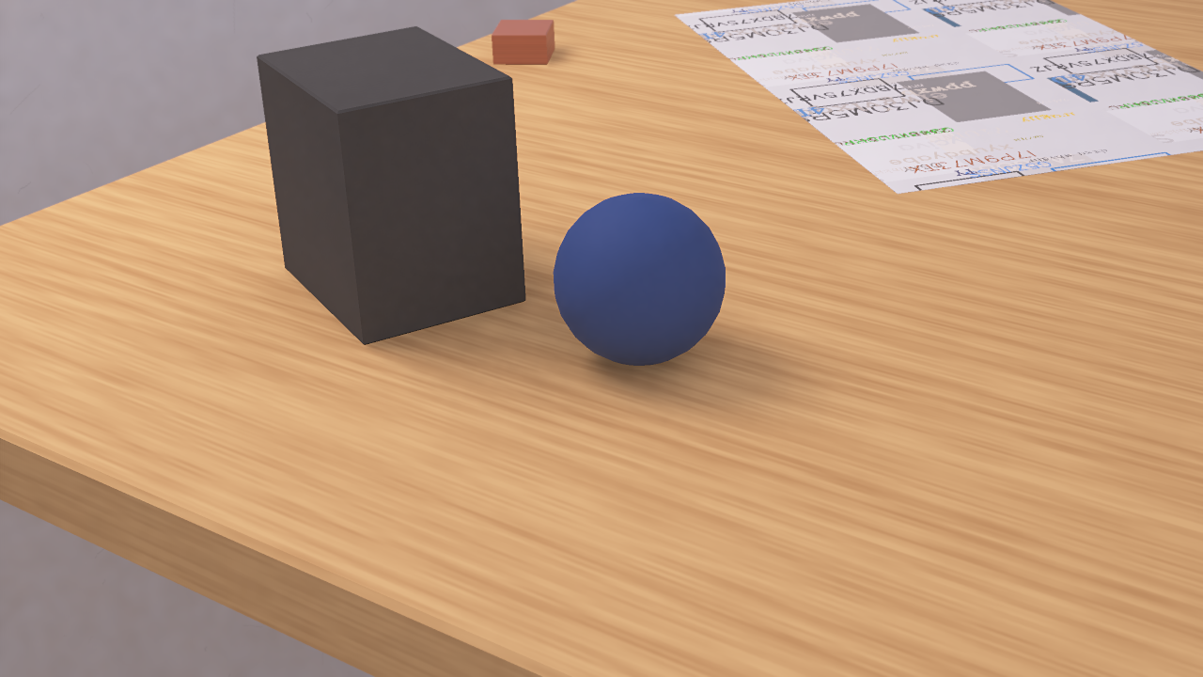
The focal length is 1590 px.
**Question:** Depth-wise, the ball at x=639, y=278 or the block at x=523, y=42: which comes first?
[a] the block
[b] the ball
**Answer:** b

**Question:** Is the spot at pixel x=898, y=605 located more distant from the camera compared to the spot at pixel x=405, y=147?
[a] No
[b] Yes
**Answer:** a

**Question:** Tell me the distance from the viewpoint to the spot at pixel x=1089, y=455.
[a] 23.1 centimeters
[b] 47.1 centimeters
[c] 11.3 centimeters
[d] 96.0 centimeters
**Answer:** b

